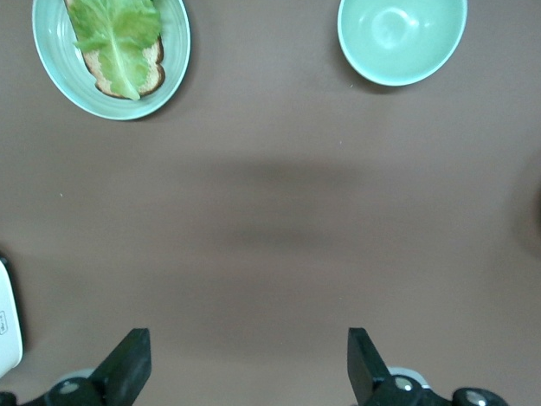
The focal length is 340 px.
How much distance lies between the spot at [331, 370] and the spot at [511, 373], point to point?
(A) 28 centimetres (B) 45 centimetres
A

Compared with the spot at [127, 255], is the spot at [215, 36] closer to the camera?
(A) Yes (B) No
A

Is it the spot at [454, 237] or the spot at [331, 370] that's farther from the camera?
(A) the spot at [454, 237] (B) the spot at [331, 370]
B

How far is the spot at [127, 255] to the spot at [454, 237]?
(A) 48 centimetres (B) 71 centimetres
A

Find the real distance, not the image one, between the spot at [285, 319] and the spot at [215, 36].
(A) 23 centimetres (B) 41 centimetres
B

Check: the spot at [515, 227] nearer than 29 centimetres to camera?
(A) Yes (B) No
B

